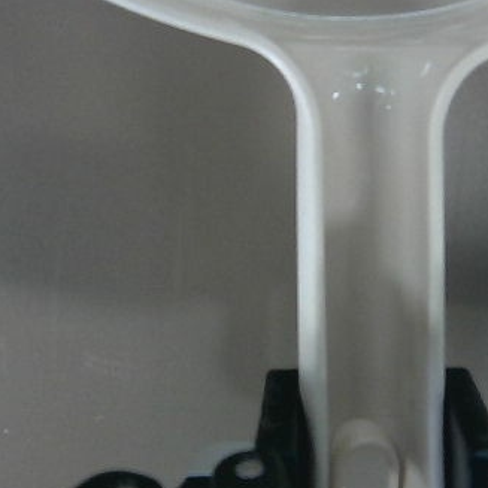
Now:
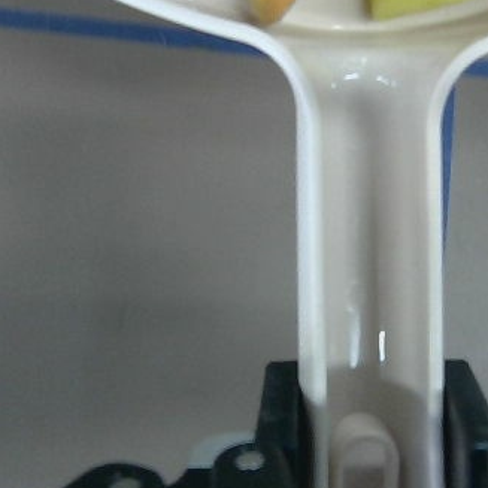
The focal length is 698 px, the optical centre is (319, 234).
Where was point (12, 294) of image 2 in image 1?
out of view
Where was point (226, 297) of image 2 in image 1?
out of view
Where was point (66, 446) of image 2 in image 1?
out of view
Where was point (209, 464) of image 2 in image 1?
on the gripper
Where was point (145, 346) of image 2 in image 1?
out of view
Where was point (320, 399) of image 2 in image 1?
moved
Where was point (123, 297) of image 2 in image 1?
out of view
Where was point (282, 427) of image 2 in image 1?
on the gripper
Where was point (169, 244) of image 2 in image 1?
out of view
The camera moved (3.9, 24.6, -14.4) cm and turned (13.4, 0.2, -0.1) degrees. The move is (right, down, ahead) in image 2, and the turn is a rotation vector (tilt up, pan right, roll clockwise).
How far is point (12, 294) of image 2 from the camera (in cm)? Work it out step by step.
Match in image 1: out of view, so can't triangulate
Estimated depth ≈ 33.2 cm
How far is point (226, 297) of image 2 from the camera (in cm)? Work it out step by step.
Match in image 1: out of view, so can't triangulate
Estimated depth ≈ 34.4 cm
